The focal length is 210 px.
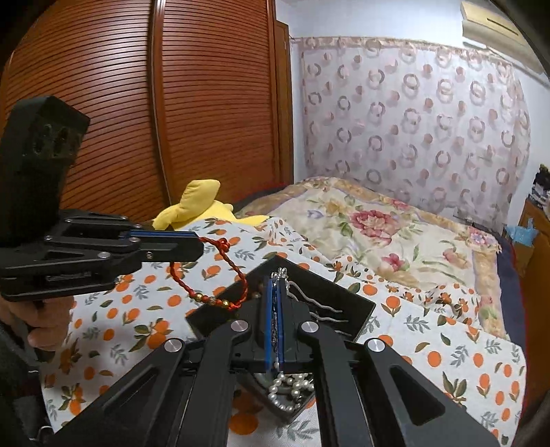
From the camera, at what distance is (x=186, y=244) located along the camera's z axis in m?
0.13

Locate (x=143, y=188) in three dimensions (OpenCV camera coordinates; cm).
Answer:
(-53.2, -17.8, 73.6)

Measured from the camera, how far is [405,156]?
1.51 meters

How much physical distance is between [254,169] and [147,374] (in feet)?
3.87

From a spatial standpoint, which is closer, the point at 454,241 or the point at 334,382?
the point at 334,382

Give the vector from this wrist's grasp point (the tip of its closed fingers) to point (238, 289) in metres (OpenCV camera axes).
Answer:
(-0.038, 0.023, 0.086)

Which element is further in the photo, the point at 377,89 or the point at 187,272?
the point at 377,89

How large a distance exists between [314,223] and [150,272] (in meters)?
0.76

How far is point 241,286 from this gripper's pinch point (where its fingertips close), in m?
0.10

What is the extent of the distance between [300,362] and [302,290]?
0.17 meters

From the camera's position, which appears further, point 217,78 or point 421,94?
point 421,94

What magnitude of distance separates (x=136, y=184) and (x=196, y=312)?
0.76 m

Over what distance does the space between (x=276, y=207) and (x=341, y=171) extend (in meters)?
1.29

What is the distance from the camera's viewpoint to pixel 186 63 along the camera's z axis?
2.023 feet

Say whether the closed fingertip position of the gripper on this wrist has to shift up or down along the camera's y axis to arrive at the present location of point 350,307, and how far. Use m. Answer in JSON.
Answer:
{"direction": "down", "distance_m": 0.038}

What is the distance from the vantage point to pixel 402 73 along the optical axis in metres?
1.15

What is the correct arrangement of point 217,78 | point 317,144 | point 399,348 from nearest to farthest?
point 399,348, point 217,78, point 317,144

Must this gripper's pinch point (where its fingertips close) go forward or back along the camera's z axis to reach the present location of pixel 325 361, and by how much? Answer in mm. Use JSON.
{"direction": "back", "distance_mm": 69}

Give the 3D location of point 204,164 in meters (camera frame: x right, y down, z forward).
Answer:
(-0.313, -0.305, 0.893)

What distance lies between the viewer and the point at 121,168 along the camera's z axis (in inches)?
24.92

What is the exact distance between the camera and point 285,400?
14.5 cm

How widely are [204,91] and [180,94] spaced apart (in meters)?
0.12

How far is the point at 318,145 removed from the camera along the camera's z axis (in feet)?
6.67

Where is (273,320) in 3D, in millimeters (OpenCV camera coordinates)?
(0, 39, 89)

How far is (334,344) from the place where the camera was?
0.225 feet

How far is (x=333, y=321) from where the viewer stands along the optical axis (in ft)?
0.68

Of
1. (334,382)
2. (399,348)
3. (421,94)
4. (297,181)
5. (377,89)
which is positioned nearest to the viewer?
(334,382)
